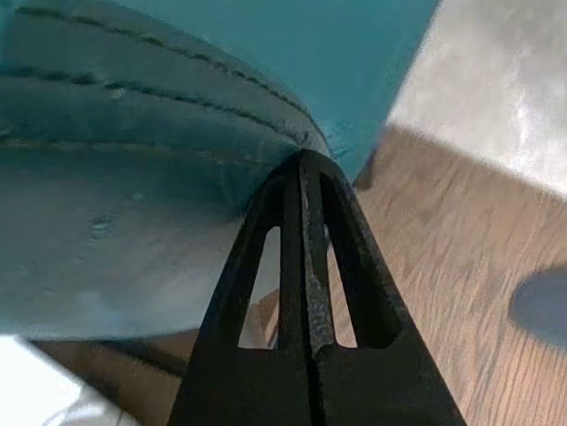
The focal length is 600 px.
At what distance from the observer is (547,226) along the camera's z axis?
90.8cm

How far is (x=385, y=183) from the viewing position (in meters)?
0.921

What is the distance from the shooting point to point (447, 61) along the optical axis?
1.010 m

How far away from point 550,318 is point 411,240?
20.4 cm

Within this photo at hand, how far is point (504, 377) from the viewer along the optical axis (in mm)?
826

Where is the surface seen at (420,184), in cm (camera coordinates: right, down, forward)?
(20.4, -4.5, 92.3)

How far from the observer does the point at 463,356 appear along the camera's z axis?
2.734ft

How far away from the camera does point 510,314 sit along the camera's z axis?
33.51 inches

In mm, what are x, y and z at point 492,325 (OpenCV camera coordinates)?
(285, 153, 850)

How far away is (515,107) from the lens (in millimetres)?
981

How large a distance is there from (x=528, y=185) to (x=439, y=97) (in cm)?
19.4

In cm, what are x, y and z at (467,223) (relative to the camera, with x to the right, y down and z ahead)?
(26.8, 1.4, 90.2)

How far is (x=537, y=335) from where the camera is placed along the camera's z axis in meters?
0.804

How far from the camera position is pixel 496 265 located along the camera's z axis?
882 mm
